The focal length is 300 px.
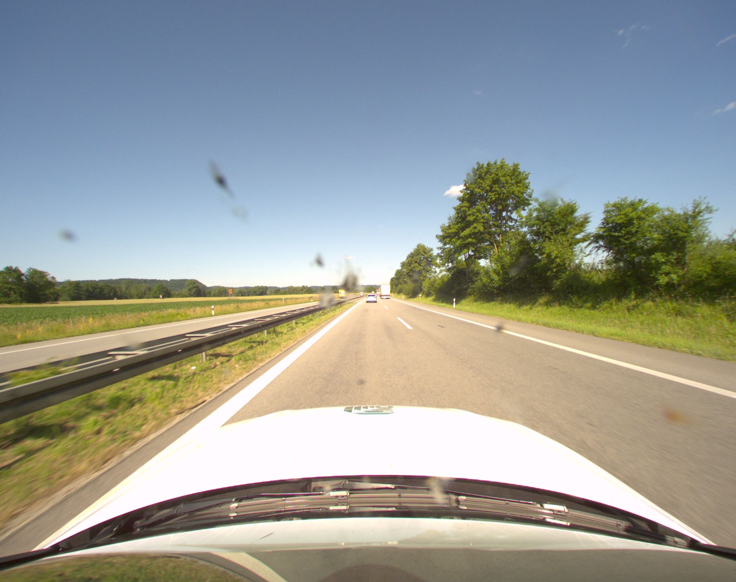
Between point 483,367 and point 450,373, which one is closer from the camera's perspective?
point 450,373

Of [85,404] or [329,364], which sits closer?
[85,404]

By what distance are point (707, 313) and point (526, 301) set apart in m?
12.6

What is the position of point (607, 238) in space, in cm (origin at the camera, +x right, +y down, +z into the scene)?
(1174, -251, 1495)

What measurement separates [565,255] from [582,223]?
3534 mm

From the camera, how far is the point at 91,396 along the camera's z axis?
4.22 m

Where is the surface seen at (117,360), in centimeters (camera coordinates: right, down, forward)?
(-330, 91, 393)

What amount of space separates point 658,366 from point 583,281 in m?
14.2

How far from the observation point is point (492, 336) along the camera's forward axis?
10.4 meters

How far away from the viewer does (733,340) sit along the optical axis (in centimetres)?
766

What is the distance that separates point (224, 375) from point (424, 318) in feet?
45.1

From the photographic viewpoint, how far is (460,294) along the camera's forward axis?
39.9 m

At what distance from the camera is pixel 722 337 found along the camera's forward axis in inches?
372

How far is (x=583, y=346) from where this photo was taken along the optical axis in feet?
28.0

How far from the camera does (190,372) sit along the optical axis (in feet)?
18.4

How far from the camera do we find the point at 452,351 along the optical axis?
7.79 m

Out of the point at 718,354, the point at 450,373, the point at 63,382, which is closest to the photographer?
the point at 63,382

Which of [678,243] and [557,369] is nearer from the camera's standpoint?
[557,369]

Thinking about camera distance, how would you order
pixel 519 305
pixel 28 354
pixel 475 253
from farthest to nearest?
1. pixel 475 253
2. pixel 519 305
3. pixel 28 354

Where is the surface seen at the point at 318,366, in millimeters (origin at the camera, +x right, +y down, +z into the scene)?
(-1046, 1560, 6334)

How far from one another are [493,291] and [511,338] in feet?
68.9

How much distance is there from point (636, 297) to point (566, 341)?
27.2 ft

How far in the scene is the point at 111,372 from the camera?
385 cm
